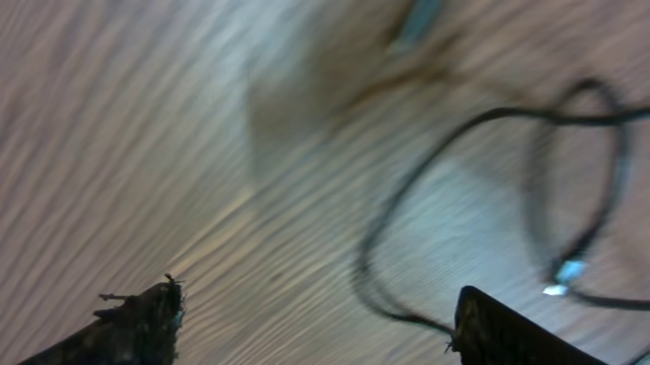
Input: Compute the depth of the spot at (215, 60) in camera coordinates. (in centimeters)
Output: 16.2 centimeters
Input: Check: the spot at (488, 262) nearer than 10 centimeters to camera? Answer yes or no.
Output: No
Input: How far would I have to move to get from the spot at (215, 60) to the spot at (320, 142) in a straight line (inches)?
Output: 2.6 inches
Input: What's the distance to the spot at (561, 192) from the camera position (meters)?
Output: 0.190 meters
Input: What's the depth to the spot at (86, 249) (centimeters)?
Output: 21.2 centimeters
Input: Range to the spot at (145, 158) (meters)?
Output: 0.184 meters
